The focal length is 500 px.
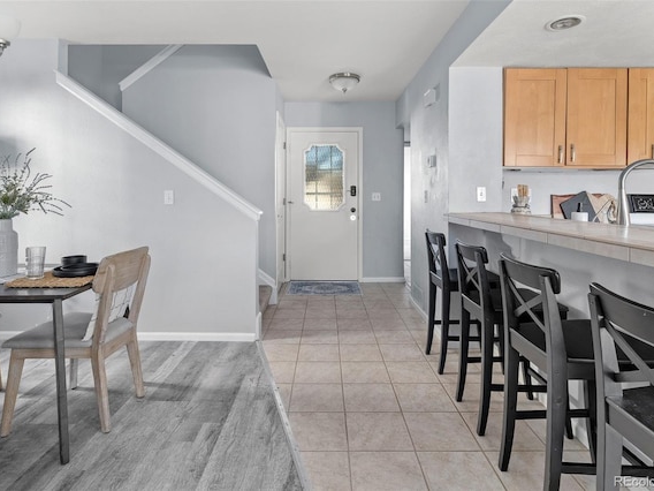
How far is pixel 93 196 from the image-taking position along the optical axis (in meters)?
3.69

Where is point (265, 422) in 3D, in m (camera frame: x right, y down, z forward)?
(-0.30, 0.85, 2.39)

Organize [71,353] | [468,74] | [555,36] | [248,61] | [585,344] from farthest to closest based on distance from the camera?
1. [248,61]
2. [468,74]
3. [555,36]
4. [71,353]
5. [585,344]

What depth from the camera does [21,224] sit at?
12.0 feet

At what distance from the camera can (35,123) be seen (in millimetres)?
3636

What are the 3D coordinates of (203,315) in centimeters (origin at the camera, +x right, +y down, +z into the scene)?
(-94, 53, 374)

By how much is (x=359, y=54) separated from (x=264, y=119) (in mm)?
1243

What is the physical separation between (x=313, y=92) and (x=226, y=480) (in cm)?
465

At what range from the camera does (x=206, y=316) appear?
375cm

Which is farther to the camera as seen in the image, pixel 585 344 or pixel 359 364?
pixel 359 364

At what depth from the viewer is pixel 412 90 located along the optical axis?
16.6 ft

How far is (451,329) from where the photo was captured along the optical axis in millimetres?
3752

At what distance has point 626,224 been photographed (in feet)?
7.48

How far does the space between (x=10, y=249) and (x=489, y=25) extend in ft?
9.20

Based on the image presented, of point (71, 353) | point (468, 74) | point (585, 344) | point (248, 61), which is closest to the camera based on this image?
point (585, 344)

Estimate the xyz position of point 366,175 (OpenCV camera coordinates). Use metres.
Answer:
(0.51, -0.89, 6.36)

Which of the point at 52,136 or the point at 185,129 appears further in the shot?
the point at 185,129

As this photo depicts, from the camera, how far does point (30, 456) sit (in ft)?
6.63

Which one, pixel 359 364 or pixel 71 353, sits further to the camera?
pixel 359 364

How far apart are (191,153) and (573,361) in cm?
428

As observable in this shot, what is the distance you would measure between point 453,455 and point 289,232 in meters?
4.55

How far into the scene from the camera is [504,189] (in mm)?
4142

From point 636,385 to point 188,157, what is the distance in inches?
169
